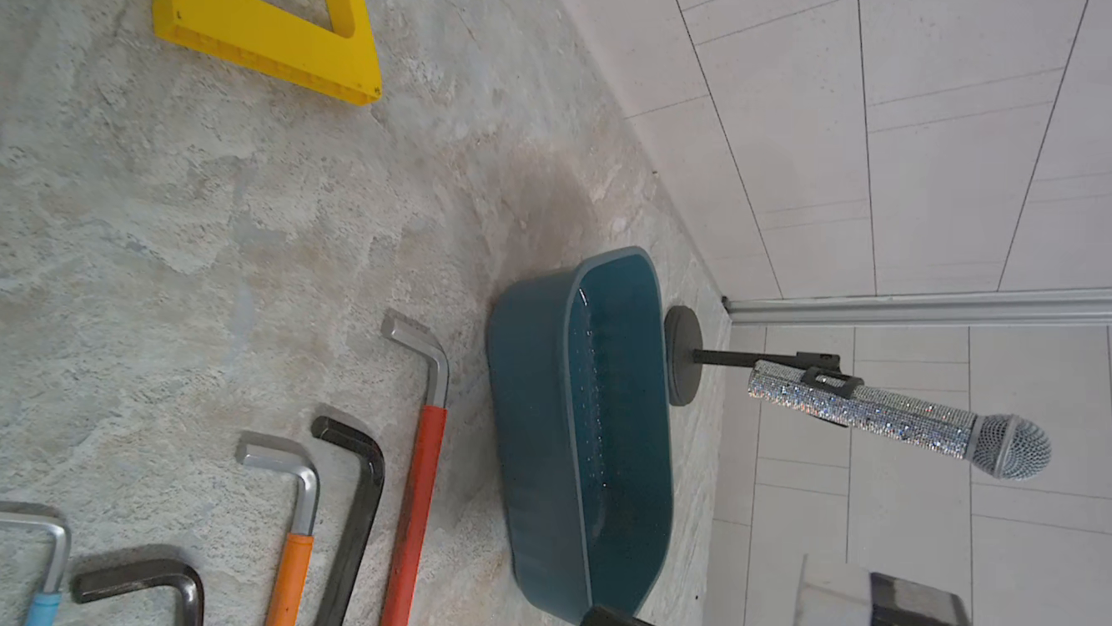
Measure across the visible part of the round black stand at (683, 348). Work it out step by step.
True size ≈ 10.8 cm
Edges: (681, 305), (687, 404)
Size in the image = √((687 - 681)² + (404 - 305)²) = 99 px
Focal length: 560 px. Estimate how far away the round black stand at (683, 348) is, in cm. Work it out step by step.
Distance = focal length · true size / size in the image = 560 · 10.8 / 99 = 61.1 cm
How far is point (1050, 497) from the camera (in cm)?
66.2
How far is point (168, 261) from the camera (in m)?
0.202
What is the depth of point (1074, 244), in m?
0.602
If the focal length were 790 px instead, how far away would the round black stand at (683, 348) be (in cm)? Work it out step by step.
Distance = focal length · true size / size in the image = 790 · 10.8 / 99 = 86.2 cm
